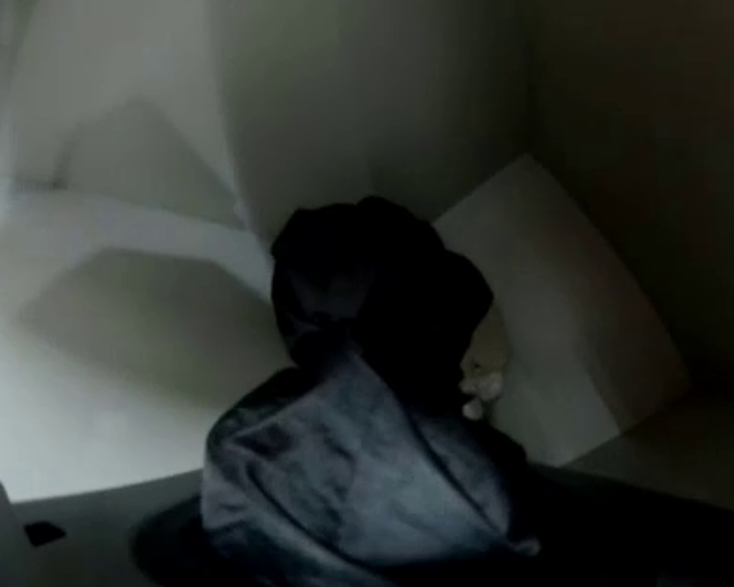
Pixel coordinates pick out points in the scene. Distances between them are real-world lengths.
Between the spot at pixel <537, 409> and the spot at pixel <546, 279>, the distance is 5.3 inches.
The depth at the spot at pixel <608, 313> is 8.7 inches.
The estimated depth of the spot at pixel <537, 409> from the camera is 9.8 inches.
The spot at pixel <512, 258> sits 10.5 inches from the camera.
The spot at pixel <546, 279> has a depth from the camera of 9.8 inches.
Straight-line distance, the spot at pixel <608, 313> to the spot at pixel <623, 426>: 4.7 inches.
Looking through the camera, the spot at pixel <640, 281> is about 7.8 inches away.
